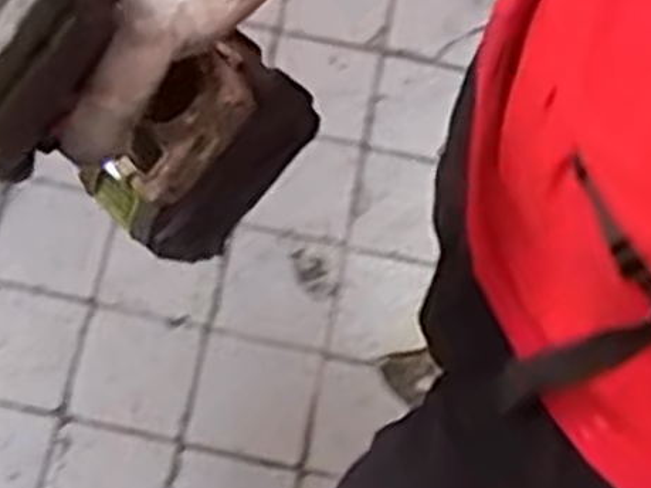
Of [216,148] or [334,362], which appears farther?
[334,362]

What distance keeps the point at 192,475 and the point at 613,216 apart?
0.95 meters

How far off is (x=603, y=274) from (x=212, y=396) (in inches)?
36.37

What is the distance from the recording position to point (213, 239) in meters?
0.61

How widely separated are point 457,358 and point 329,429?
650 mm

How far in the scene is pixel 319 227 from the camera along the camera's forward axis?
143.8 centimetres

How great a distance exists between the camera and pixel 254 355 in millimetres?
1368

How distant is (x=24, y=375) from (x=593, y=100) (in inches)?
41.42

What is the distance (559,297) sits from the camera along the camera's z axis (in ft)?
1.73

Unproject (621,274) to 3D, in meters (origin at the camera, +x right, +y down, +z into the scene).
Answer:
(0.130, 0.014, 0.469)

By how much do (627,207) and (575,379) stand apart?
0.299ft

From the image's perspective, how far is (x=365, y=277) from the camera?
140.9cm

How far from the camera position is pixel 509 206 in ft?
1.84

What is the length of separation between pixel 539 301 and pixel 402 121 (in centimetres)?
97.8

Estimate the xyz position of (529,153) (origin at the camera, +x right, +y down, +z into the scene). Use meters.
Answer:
(0.098, -0.043, 0.513)

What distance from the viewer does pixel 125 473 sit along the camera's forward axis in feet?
4.29

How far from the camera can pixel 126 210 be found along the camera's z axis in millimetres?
571

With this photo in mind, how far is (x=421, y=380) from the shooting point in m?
1.37

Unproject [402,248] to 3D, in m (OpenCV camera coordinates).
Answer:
(0.102, 0.007, 1.426)
